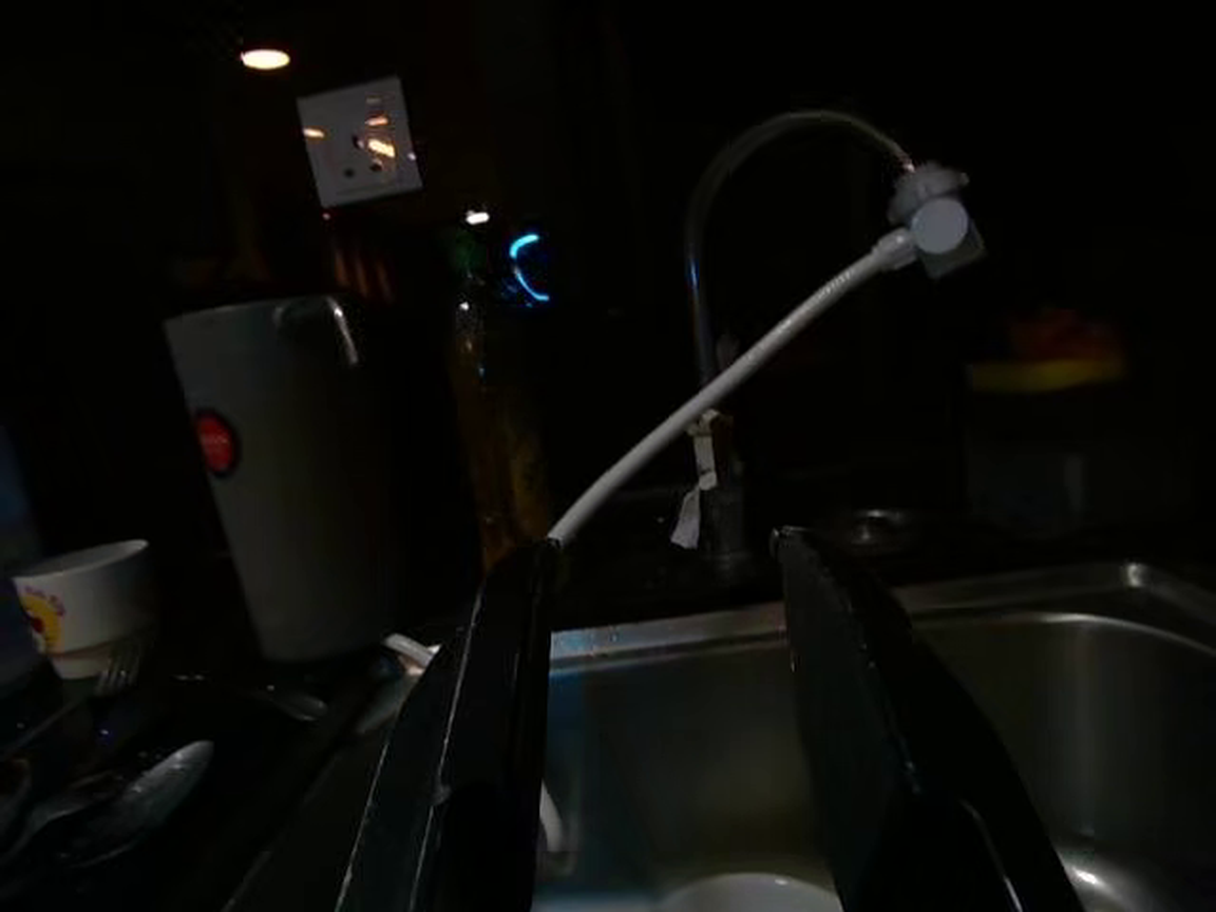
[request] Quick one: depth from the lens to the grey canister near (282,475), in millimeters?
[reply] Around 503 millimeters.
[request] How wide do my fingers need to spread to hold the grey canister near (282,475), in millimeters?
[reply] About 119 millimeters.
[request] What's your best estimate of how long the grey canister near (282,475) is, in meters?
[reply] I'd say 0.239 meters.
